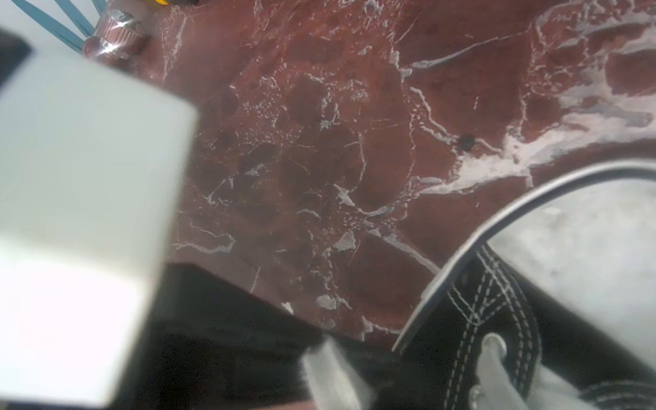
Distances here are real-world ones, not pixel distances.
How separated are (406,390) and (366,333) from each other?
0.046m

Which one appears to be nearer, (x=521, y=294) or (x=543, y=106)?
(x=521, y=294)

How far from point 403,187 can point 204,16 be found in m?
0.277

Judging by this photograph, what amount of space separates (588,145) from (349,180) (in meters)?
0.116

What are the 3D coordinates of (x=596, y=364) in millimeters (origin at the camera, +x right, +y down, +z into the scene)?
(76, 42, 106)

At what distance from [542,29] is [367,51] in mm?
99

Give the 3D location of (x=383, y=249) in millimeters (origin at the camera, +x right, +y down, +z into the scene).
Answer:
(29, 21, 198)

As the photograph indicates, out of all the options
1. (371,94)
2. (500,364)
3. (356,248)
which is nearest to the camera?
(500,364)

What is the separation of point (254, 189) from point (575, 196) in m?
0.192

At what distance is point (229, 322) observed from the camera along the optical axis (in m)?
0.111

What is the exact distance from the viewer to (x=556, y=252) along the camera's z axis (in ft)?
0.398

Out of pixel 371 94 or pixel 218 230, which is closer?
pixel 371 94

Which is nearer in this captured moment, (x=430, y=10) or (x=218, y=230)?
(x=430, y=10)

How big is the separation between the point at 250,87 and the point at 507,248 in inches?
8.95

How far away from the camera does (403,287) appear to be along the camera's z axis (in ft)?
0.612

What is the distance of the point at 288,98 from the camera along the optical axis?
10.66 inches

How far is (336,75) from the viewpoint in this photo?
0.252 metres

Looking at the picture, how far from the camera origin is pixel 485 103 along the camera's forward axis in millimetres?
190

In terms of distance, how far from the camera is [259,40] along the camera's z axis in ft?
1.014

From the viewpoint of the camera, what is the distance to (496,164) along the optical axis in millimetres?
178

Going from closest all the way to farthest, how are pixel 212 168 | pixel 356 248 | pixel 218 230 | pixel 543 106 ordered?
pixel 543 106
pixel 356 248
pixel 218 230
pixel 212 168

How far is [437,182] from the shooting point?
0.192 m

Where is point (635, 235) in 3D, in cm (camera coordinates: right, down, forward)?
(9.0, 0.8, 11.0)
